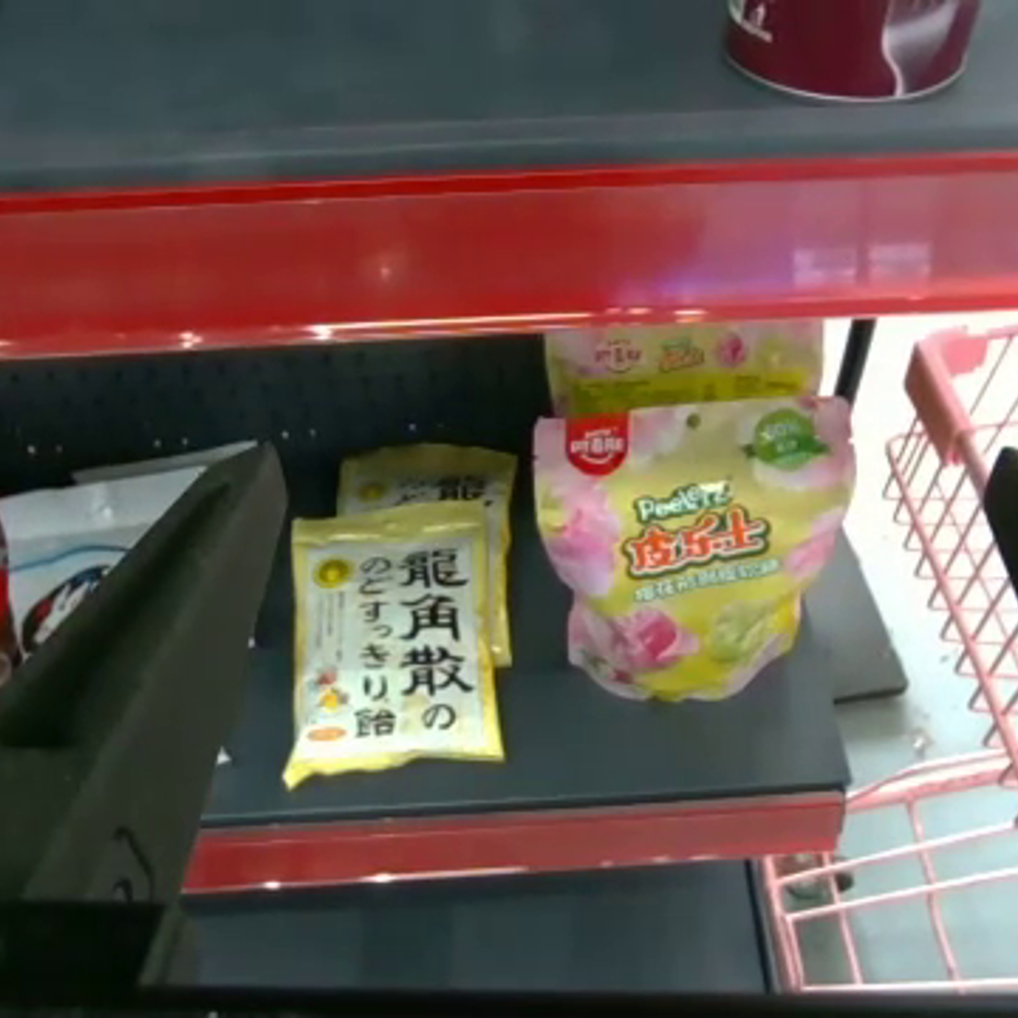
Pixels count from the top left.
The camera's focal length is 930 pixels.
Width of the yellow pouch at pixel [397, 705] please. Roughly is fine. 12 cm
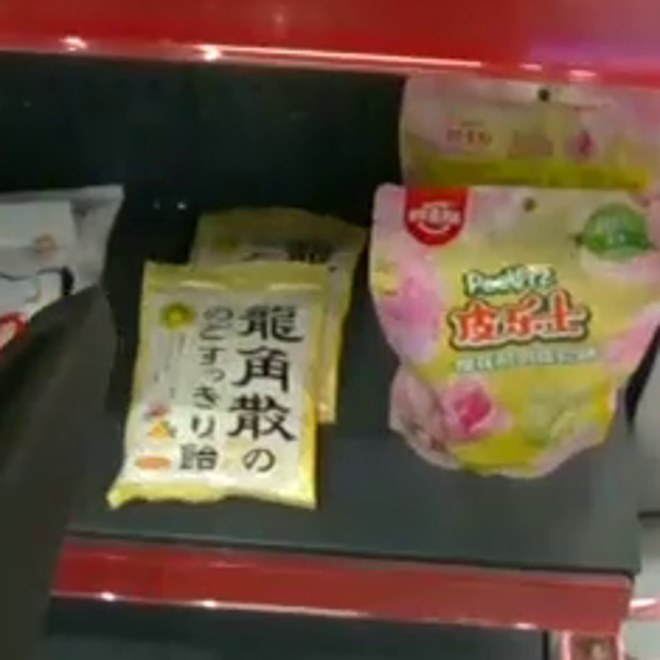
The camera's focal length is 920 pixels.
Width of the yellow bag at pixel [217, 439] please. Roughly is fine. 12 cm
